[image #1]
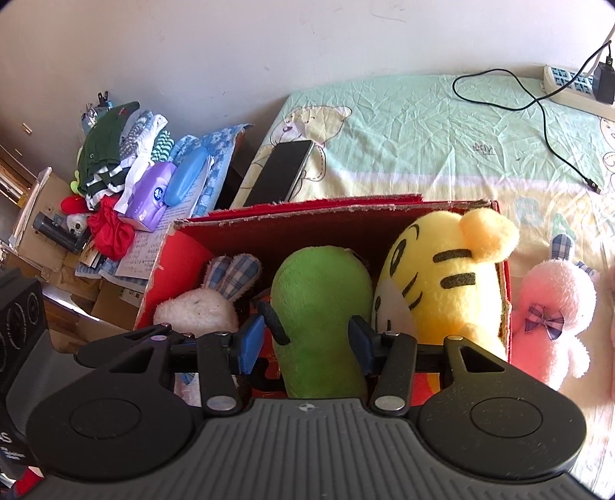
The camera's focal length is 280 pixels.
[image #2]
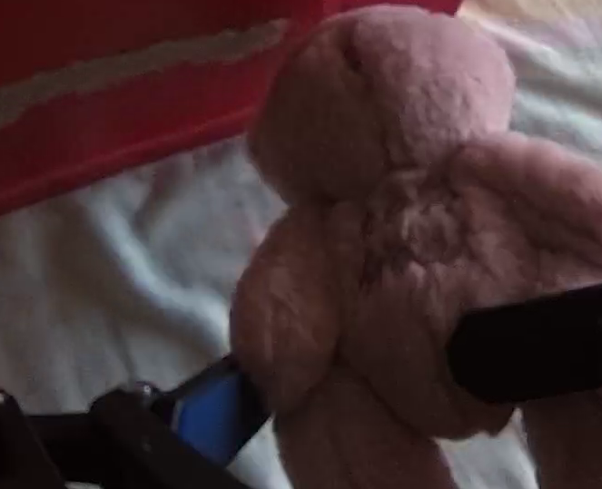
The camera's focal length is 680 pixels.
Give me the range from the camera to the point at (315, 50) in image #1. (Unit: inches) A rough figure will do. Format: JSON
{"estimate_in": 19}

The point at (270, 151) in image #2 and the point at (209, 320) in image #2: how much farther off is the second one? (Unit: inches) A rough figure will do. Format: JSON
{"estimate_in": 2}

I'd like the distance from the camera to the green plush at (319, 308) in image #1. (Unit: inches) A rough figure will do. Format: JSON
{"estimate_in": 7}

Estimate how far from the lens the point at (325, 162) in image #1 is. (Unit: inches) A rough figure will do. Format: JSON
{"estimate_in": 16}

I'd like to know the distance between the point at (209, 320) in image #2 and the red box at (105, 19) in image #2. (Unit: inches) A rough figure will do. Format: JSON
{"estimate_in": 4}

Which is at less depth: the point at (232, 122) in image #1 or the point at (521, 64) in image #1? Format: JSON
{"estimate": "point at (521, 64) in image #1"}

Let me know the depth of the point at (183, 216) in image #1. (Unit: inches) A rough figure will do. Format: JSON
{"estimate_in": 21}

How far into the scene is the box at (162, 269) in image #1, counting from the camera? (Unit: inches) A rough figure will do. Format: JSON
{"estimate_in": 10}

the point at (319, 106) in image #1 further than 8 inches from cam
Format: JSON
{"estimate": true}

